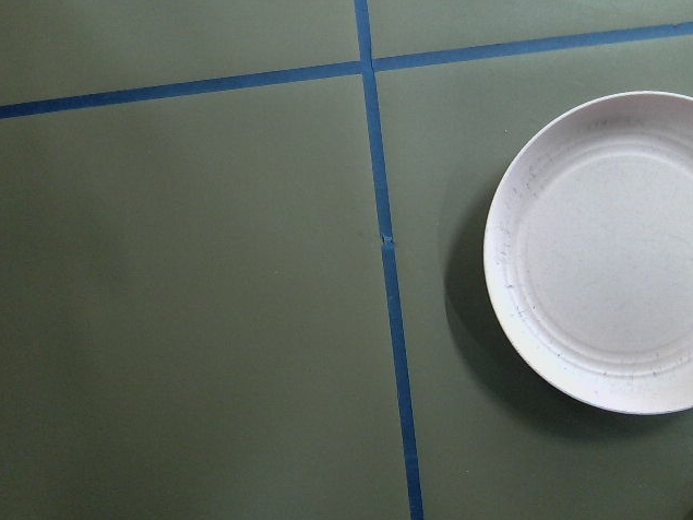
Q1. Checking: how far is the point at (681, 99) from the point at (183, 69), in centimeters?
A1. 36.0 centimeters

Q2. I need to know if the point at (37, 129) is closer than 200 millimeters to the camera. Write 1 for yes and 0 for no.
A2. 0

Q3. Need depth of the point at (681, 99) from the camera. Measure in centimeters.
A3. 35.1 centimeters

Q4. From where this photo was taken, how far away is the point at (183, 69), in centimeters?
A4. 38.8 centimeters

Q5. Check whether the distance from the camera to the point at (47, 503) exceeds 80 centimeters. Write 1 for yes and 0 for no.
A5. 0

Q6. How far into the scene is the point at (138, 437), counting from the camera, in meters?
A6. 0.389 meters

